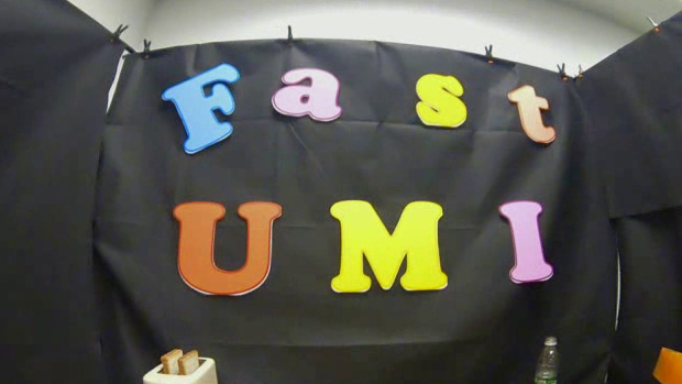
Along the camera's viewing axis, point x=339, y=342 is 79.1cm out.
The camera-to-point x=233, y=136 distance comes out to 95.6cm.
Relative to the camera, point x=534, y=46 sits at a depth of 130.6cm.
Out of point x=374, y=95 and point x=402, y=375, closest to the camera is point x=402, y=375.
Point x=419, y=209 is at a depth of 92.0cm.
